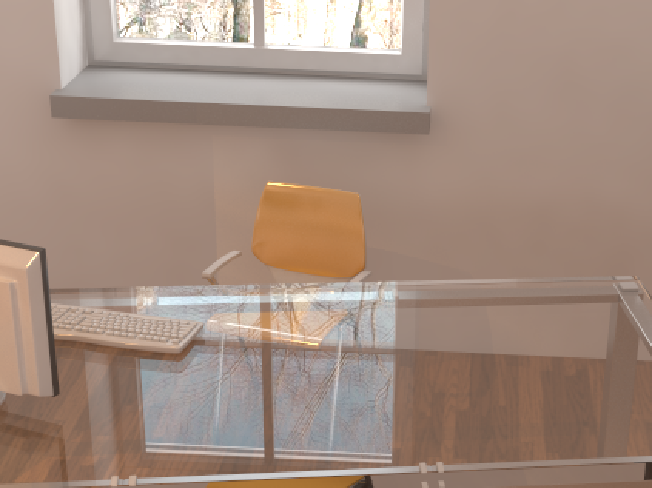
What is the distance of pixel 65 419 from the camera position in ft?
10.8

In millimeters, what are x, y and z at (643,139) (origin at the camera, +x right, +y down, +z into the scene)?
(1135, -377, 4838)

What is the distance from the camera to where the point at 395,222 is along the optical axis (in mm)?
5067

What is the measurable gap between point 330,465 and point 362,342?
0.65 meters

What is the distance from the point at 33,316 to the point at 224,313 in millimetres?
756

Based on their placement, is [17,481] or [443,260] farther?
[443,260]

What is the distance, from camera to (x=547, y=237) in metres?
5.02

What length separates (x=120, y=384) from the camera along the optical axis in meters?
3.47

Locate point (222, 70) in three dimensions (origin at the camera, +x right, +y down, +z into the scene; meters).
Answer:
(-0.38, -0.66, 5.30)

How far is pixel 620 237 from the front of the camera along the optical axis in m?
4.98

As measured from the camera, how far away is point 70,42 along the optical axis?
16.8 ft

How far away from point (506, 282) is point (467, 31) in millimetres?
1111

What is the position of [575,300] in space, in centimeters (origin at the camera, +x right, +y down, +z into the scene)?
(73, 17, 393)

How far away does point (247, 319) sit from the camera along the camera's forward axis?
3.82 metres

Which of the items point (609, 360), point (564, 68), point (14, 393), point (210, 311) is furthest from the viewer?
point (564, 68)

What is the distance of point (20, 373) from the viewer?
327 centimetres

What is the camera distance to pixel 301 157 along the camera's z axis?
502 cm

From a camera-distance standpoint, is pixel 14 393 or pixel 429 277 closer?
pixel 14 393

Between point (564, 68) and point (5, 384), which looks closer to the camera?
point (5, 384)

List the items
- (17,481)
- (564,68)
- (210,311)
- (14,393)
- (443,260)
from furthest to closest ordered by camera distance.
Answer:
1. (443,260)
2. (564,68)
3. (210,311)
4. (14,393)
5. (17,481)

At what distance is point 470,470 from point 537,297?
100 centimetres

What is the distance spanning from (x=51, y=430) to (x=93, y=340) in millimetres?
455

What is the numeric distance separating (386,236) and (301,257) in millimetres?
555
